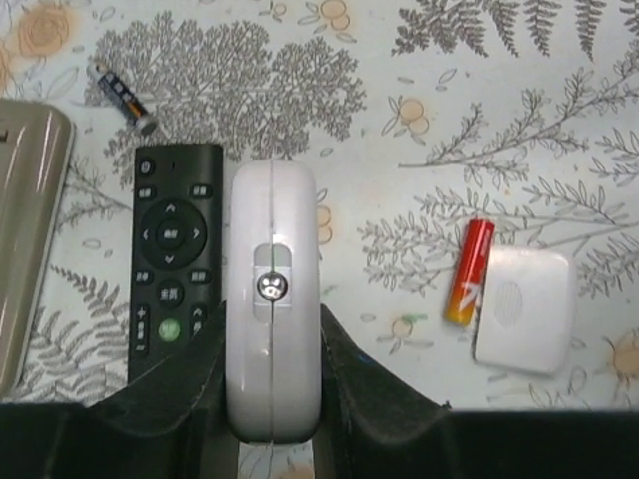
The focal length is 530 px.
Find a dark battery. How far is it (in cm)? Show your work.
Position in the image: (120, 97)
Edge pixels: (94, 65), (152, 132)
Size in the image = sqrt((152 - 94)**2 + (132 - 65)**2) = 89 px
True size ~ 4.2 cm
Distance = focal length * true size / size in the image = 530 * 4.2 / 89 = 25.0 cm
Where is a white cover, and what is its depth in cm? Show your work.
Position in the image: (523, 307)
Edge pixels: (517, 370), (537, 249)
Size in the image = sqrt((537 - 517)**2 + (370 - 249)**2) = 123 px
True size ~ 5.0 cm
Distance = focal length * true size / size in the image = 530 * 5.0 / 123 = 21.5 cm
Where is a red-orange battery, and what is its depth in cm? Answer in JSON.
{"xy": [467, 273], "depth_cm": 21.0}
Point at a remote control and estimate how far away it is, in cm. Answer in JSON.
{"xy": [174, 246], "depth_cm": 22.0}
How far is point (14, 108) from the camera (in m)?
0.232
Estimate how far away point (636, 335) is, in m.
0.208
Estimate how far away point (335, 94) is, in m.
0.234
